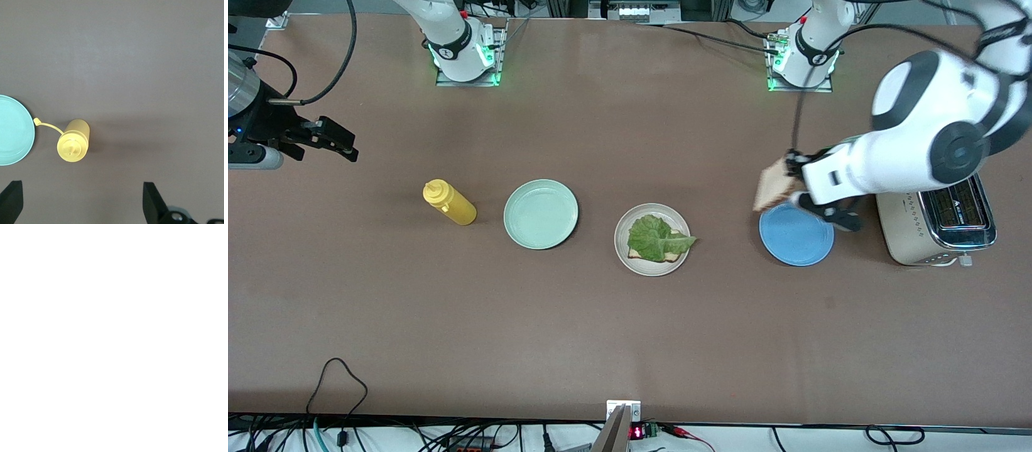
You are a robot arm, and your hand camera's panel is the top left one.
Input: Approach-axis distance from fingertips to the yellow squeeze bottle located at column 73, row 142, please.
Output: 23.7 cm in the pointing direction.
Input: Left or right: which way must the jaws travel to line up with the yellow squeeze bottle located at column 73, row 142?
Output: left
